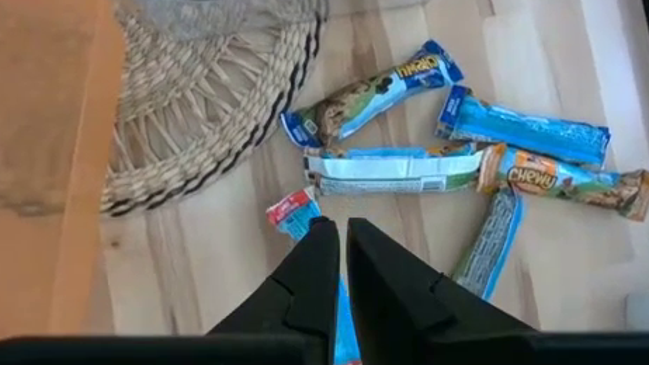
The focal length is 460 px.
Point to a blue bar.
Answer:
(342,327)

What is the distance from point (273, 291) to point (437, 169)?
270 millimetres

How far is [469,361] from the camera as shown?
0.164ft

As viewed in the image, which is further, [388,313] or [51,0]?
[51,0]

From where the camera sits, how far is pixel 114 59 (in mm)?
313

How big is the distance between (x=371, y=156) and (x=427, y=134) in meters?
0.05

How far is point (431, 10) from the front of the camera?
35.0 centimetres

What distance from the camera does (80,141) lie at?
1.003ft

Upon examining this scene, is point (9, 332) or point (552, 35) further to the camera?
point (552, 35)

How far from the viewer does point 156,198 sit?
0.32 m

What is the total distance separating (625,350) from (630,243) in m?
0.39

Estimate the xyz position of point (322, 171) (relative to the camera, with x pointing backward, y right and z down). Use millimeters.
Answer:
(-317, -2, -8)

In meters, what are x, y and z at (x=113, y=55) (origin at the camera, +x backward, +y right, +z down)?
(-0.312, -0.149, -0.089)

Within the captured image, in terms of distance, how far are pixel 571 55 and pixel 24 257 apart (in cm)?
43.2

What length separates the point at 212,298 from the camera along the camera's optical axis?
32.4 centimetres

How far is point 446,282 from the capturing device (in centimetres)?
7.4

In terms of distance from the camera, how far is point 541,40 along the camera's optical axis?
1.181 ft

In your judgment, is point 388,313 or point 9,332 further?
point 9,332
